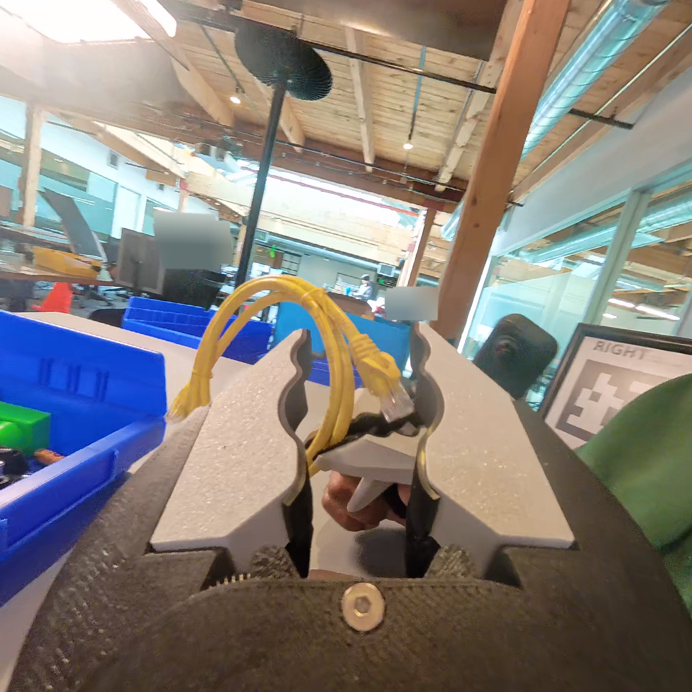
[request] I want to know how far the spot at pixel (496, 625) is from the camera. Answer in m.
[reply] 0.05
[request] Range to the spot at pixel (464, 444) (m)?
[reply] 0.08
[request] Of the spot at pixel (95, 264) and the spot at pixel (590, 233), which is a longer way from the camera?
[reply] spot at pixel (590, 233)
[request] Tell me: the spot at pixel (65, 265) or the spot at pixel (479, 166), which is nearer the camera?
[reply] spot at pixel (479, 166)
[request] Let me know whether the spot at pixel (189, 377) is farther from the camera than 0.4 m. Reply YES or NO.
[reply] YES
